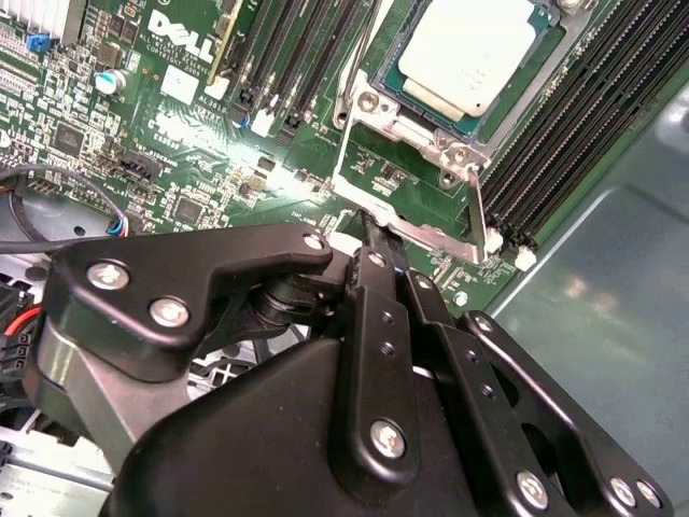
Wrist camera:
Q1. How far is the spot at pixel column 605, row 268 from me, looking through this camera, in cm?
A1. 18

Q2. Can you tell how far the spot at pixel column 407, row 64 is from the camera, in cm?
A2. 17

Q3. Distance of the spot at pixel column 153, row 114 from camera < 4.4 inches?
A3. no

